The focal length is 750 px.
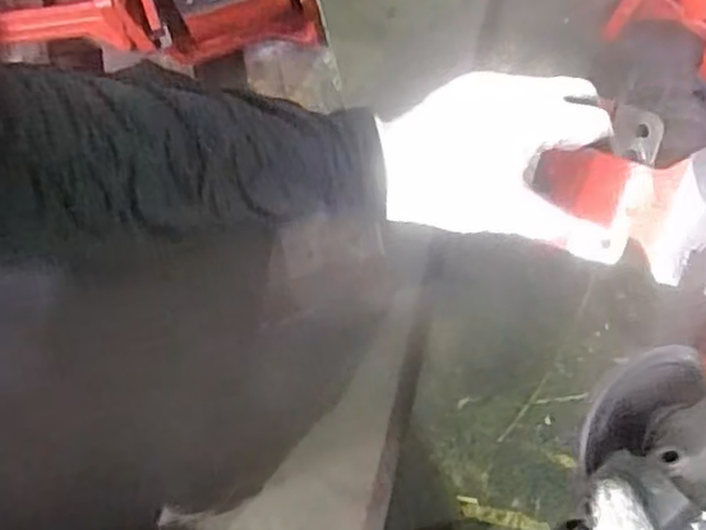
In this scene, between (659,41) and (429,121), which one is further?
(659,41)

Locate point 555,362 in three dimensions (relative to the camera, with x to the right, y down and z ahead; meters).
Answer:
(0.186, 0.089, 0.668)

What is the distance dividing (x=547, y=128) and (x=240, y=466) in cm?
53.6

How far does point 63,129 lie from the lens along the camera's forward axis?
0.367m

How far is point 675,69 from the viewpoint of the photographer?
0.776m

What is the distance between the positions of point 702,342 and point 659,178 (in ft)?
1.069

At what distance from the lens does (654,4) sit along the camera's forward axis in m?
0.785

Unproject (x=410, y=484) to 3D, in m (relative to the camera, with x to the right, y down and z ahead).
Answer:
(0.053, 0.200, 0.675)

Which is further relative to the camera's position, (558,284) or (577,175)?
(558,284)

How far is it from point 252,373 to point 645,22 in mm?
575

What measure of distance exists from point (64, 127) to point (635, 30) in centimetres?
65.4

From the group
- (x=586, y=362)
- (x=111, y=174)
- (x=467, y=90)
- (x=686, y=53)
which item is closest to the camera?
(x=111, y=174)

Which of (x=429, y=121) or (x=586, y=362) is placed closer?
(x=429, y=121)

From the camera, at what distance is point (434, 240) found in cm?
84.0

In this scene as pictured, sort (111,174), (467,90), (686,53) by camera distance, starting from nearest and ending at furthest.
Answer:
1. (111,174)
2. (467,90)
3. (686,53)

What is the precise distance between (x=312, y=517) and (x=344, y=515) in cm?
3.2

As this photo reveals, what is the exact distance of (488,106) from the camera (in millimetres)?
416

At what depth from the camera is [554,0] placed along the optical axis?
2.895 feet

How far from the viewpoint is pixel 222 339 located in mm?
845

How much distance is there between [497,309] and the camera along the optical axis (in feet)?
2.360

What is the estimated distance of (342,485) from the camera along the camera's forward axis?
78.2 cm

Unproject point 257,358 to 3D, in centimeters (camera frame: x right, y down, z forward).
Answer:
(-10.0, 10.2, 84.0)

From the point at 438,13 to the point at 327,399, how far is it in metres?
0.516
